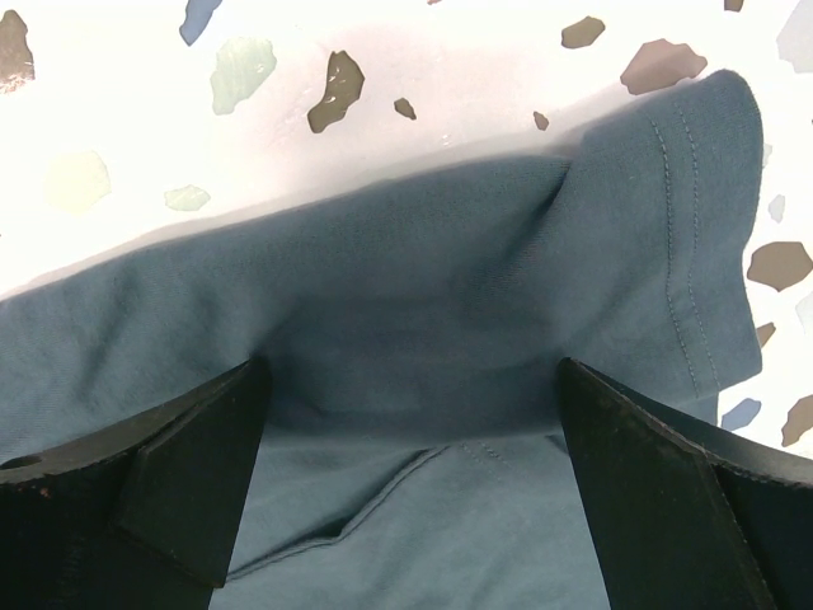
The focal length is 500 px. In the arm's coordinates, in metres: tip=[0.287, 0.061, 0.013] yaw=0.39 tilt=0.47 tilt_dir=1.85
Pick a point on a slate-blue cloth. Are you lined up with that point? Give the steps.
Slate-blue cloth: pixel (413, 308)
Where the gripper would land: (412, 372)
Error right in the picture ≈ 0.001 m
Error up in the picture ≈ 0.021 m
Picture right, in the arm's axes = (cos(yaw), sin(yaw)) = (cos(0.39), sin(0.39)) = (0.925, 0.380)
Picture up, in the arm's axes = (-sin(yaw), cos(yaw)) = (-0.380, 0.925)
Move = error right × picture right + error up × picture up = 0.001 × (0.925, 0.380) + 0.021 × (-0.380, 0.925) = (-0.007, 0.020) m
Target = tip + move = (0.287, 0.061) + (-0.007, 0.020) = (0.280, 0.081) m
Length of the move = √((-0.007)² + 0.020²) = 0.021 m
Lined up (within 0.02 m)? 0.021 ≥ 0.02, so no
